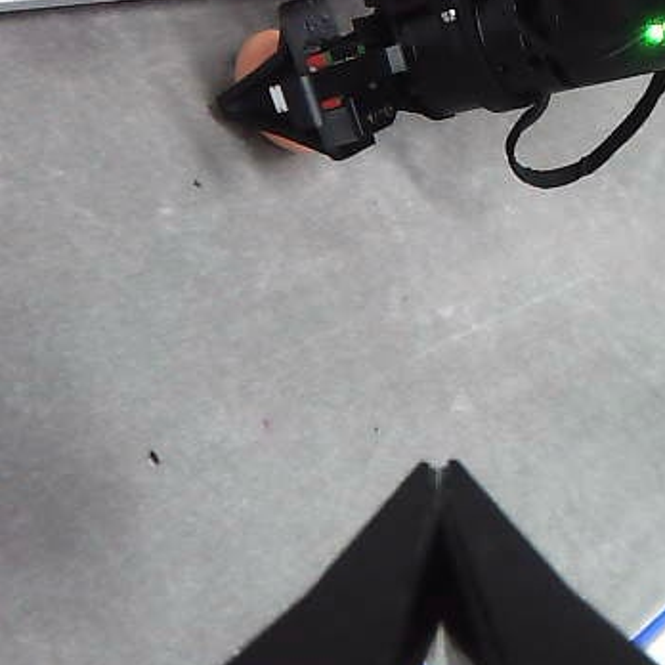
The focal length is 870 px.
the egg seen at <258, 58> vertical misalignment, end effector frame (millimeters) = up 27
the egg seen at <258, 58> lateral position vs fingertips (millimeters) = left 82
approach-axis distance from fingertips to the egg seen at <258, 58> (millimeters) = 290
